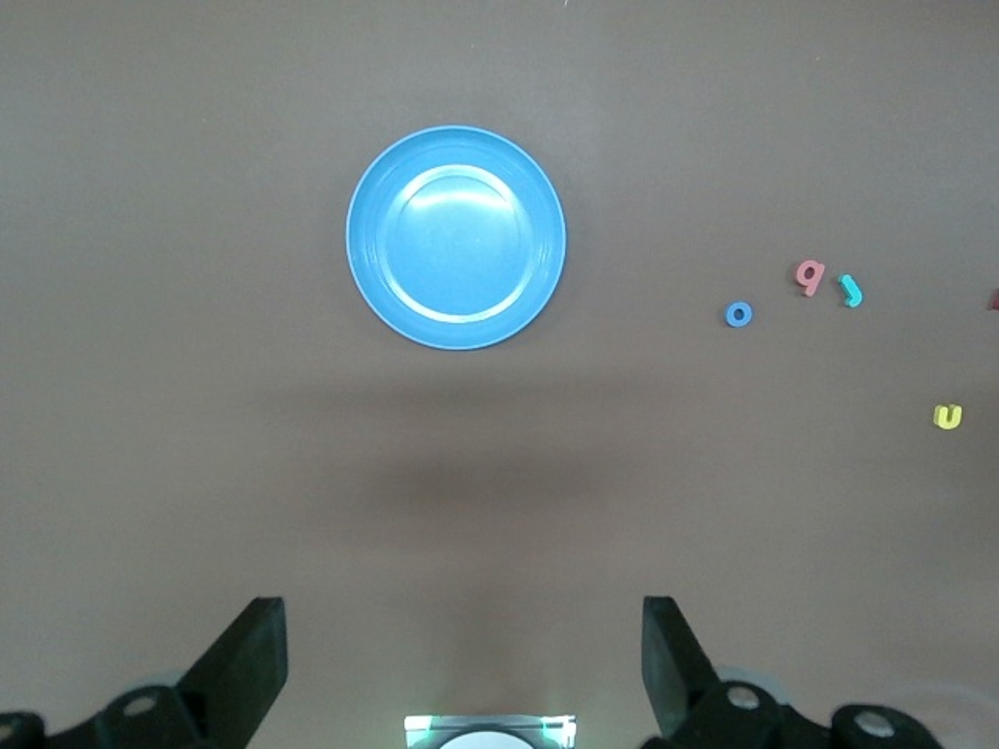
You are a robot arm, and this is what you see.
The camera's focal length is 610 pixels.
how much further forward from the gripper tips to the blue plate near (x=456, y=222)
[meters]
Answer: 0.410 m more.
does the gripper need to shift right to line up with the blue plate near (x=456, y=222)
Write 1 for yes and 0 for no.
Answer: 0
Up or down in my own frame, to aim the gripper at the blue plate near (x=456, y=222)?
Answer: Move the gripper up.
